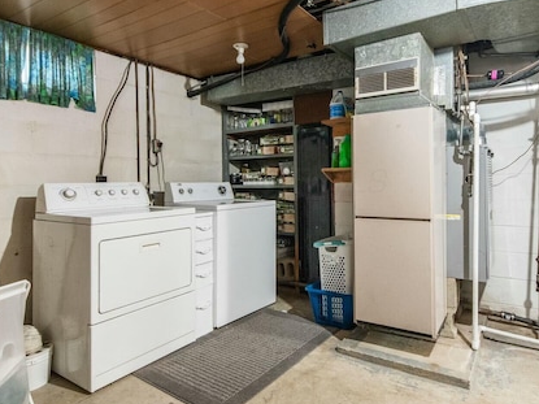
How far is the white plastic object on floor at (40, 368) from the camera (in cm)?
203.3
